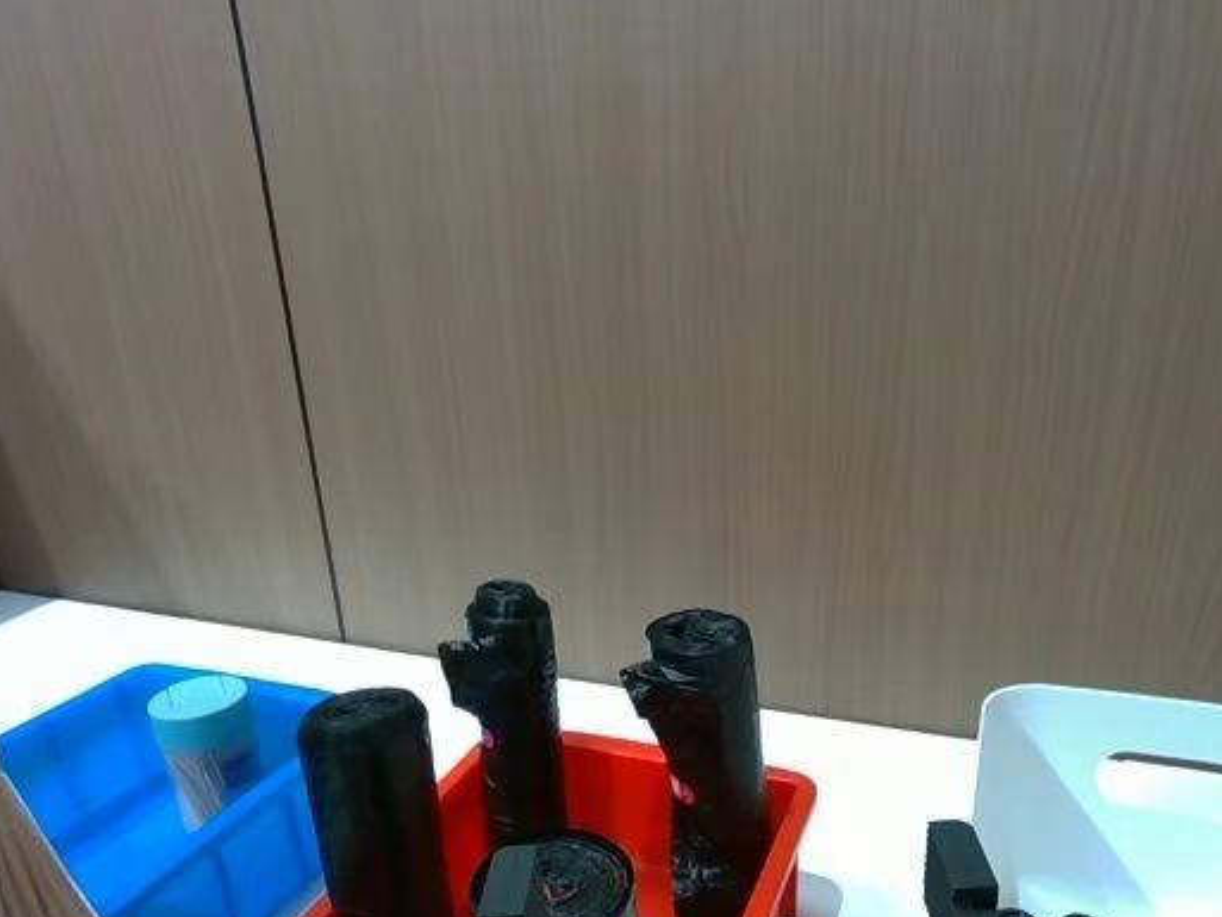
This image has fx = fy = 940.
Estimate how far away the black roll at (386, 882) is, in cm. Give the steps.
Real size ~ 4.3 cm
Edges: (327, 891), (447, 874)
Size in pixels = sqrt((447 - 327)**2 + (891 - 874)**2) = 121 px
Distance from the camera = focal length * real size / size in pixels = 940 * 4.3 / 121 = 33.4 cm
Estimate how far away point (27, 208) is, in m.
0.695
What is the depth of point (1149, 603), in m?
0.563
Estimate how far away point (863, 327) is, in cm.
55.4
